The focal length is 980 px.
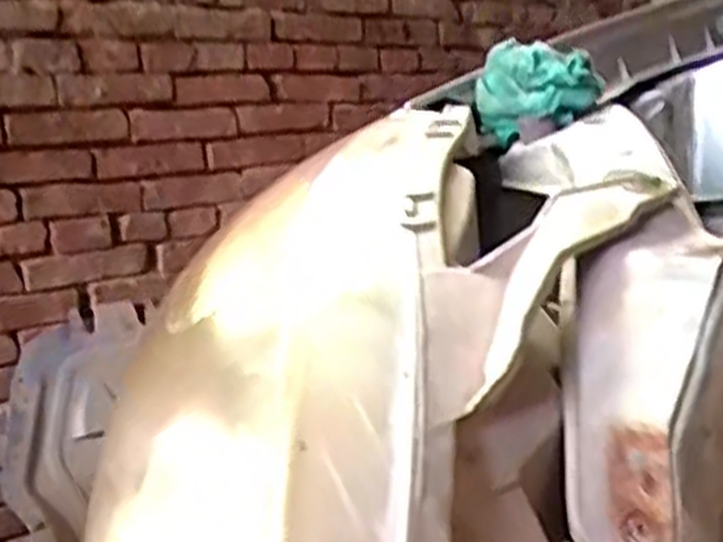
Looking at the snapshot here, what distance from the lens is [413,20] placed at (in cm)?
226.1

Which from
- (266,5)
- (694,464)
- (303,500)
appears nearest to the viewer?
(303,500)

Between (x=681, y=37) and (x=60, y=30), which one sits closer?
(x=681, y=37)

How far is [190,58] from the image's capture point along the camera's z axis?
1.98 meters

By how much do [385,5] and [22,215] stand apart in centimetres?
94.6

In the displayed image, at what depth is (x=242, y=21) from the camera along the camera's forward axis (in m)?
2.04

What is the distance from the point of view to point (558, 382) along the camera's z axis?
338 millimetres

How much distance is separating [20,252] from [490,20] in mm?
1281

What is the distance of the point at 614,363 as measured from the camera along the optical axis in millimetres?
310

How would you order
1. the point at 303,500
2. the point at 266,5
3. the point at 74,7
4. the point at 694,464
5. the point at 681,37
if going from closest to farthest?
the point at 303,500, the point at 694,464, the point at 681,37, the point at 74,7, the point at 266,5

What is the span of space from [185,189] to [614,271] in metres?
1.74

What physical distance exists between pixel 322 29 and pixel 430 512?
6.457ft

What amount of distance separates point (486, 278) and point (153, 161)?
168.9 cm

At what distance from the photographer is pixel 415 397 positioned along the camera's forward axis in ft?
0.95

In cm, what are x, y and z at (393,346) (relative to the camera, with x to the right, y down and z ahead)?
(1.0, 2.4, 30.8)

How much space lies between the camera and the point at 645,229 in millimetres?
349

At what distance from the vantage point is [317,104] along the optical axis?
6.914 ft

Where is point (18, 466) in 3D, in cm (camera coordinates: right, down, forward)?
(-62.1, 35.5, 178.3)

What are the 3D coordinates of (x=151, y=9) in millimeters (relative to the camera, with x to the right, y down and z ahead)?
(-400, -498, 1870)

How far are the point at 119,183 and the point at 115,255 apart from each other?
143 mm

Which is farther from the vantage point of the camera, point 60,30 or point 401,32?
point 401,32

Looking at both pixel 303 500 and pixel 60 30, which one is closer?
pixel 303 500

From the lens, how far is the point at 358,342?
311 mm
